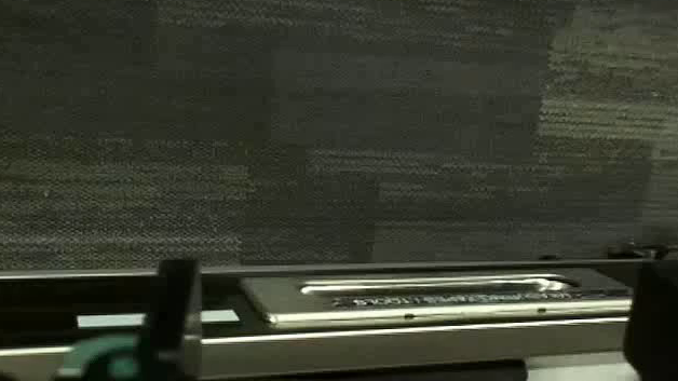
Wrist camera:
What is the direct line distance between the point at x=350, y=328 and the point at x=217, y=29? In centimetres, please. 96.9 centimetres
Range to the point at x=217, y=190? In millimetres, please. 1313 millimetres
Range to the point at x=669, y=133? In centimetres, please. 163.2 centimetres
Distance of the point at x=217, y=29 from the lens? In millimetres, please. 1254 millimetres
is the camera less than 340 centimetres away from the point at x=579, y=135 yes
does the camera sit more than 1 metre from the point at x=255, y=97 yes
